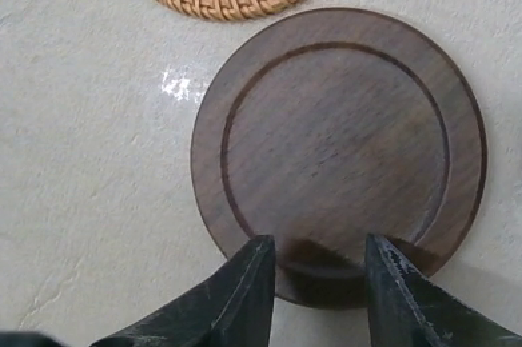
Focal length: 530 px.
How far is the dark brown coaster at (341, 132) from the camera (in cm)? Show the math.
True size ≈ 9.0 cm
Edge pixels: (202, 215), (471, 95)
Apparent size = √((471 - 202)² + (215 - 95)²) = 295 px
Distance = focal length · true size / apparent size = 530 · 9.0 / 295 = 16.2 cm
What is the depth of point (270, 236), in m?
0.146
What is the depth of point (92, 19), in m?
0.185
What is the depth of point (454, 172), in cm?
14.9
